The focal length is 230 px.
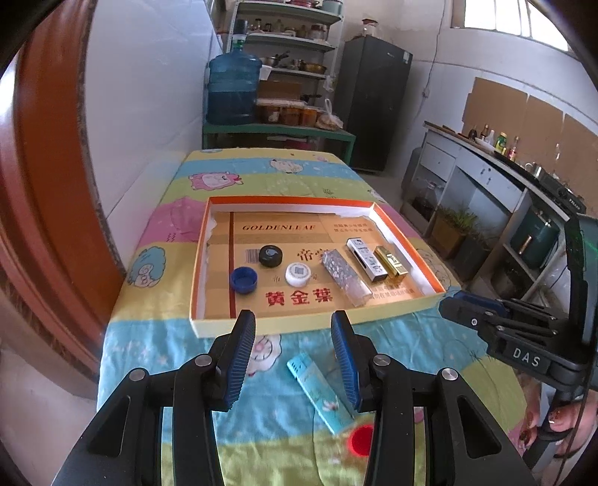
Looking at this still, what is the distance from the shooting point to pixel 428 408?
0.198ft

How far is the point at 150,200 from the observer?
344 millimetres

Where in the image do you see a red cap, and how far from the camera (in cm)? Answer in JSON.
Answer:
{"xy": [360, 440], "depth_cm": 14.1}

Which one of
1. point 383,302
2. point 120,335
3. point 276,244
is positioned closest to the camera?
point 120,335

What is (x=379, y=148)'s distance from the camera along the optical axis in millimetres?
2153

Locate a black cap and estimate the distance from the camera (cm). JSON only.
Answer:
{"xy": [270, 255], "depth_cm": 28.5}

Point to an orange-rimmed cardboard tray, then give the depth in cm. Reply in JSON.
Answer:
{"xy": [197, 269], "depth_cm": 23.6}

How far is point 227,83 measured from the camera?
0.86 metres

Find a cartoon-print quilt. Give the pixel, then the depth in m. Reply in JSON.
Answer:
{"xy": [261, 175], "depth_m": 0.517}

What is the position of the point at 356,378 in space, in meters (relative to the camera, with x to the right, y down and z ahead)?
(0.022, 0.043, 0.071)

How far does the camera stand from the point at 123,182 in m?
0.24

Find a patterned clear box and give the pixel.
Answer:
[342,276]

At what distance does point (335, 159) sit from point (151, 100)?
584 millimetres

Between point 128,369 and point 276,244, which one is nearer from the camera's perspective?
point 128,369

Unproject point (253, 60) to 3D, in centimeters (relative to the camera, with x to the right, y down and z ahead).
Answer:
(-19.7, -93.6, 79.5)

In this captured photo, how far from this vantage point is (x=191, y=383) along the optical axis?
0.205ft

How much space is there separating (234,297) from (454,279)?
0.35m

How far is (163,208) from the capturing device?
365 millimetres

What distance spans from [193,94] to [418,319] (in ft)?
2.94

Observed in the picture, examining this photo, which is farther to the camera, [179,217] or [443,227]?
[443,227]

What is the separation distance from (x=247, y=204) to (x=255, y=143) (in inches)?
63.27

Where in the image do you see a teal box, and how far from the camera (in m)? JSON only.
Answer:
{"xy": [318, 392], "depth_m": 0.172}

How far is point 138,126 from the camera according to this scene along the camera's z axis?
0.25m
